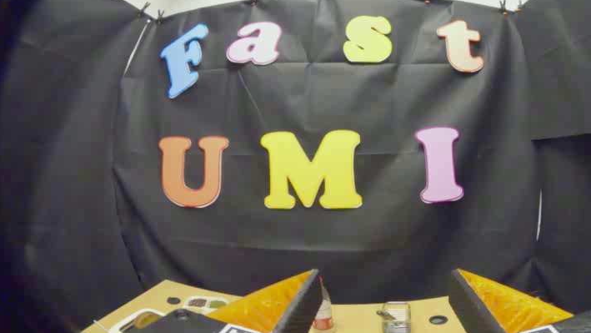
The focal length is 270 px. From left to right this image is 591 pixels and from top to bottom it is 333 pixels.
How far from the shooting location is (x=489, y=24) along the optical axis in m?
0.774

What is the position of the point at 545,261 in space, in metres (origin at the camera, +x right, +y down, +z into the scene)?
(0.863, 0.443, 0.602)

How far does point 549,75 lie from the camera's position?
1.904 ft

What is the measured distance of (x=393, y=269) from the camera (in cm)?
88.4

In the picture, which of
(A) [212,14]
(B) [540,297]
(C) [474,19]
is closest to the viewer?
(B) [540,297]

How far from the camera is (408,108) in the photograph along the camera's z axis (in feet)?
2.891

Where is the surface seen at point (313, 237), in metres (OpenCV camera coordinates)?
(0.051, 0.293, 0.952)

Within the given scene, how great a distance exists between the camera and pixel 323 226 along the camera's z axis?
3.104 ft

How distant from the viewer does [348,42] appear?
0.926 m

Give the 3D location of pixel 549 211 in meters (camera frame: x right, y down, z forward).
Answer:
(0.874, 0.211, 0.621)

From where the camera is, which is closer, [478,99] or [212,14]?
[478,99]

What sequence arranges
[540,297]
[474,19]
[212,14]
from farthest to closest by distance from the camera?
[212,14], [474,19], [540,297]

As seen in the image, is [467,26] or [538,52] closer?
[538,52]

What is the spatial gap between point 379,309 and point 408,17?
1.273 metres

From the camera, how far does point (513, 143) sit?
741 mm

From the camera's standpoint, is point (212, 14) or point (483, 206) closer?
point (483, 206)

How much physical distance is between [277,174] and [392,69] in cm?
61.1

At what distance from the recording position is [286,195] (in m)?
0.979

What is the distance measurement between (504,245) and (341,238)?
2.099 feet

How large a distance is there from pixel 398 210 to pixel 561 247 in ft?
2.091

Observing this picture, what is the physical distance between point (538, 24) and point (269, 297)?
125.5 cm

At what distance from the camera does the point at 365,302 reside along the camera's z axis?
0.901 meters

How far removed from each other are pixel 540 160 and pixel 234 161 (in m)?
1.175
